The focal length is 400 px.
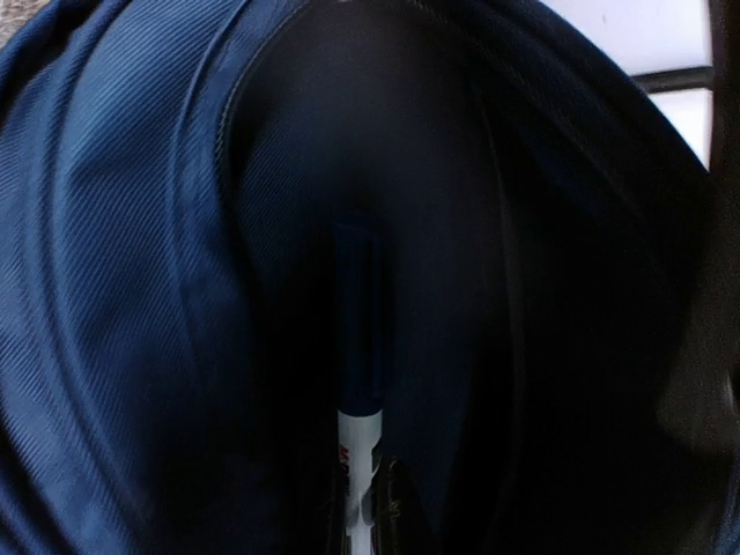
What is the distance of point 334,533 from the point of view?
0.062 meters

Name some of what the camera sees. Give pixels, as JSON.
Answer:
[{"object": "blue-capped marker", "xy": [356, 393]}]

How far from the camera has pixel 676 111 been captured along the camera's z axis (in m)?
0.464

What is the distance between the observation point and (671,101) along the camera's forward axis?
0.473 m

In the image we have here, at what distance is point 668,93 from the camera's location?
0.479 m
